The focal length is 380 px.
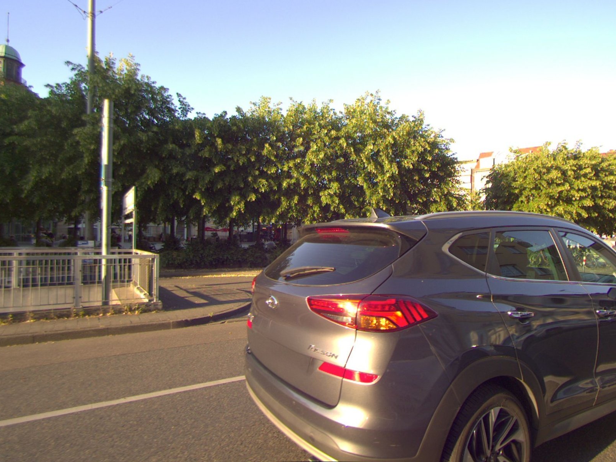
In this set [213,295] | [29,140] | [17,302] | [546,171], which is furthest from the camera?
[546,171]

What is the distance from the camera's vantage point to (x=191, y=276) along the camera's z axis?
1399 centimetres

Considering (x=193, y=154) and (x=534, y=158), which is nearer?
(x=193, y=154)

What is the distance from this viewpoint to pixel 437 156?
19.1 m

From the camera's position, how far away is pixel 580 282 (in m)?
2.56

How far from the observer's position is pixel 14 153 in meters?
17.2

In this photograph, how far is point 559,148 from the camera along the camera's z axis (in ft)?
75.5

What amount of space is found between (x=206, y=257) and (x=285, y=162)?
530 centimetres

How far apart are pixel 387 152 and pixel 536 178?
10.1 meters

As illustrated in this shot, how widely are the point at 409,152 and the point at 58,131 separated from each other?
49.3ft

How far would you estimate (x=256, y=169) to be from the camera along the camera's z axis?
16322 mm

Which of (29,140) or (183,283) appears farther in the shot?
(29,140)

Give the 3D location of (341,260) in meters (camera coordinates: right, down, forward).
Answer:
(0.17, 0.14, 1.90)

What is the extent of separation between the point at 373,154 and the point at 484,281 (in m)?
15.8

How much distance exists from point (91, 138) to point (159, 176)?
2643 mm

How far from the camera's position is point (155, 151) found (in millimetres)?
16148

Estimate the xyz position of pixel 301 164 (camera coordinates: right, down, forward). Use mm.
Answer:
(-268, -2862, 17039)

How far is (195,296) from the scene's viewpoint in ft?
29.7

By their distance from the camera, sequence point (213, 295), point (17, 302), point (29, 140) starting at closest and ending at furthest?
point (213, 295) → point (17, 302) → point (29, 140)

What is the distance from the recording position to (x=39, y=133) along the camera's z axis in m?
14.9

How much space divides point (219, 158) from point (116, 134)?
388 centimetres

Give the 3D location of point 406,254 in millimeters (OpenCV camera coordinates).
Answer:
(508, 117, 1941)

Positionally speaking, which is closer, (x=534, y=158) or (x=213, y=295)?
(x=213, y=295)
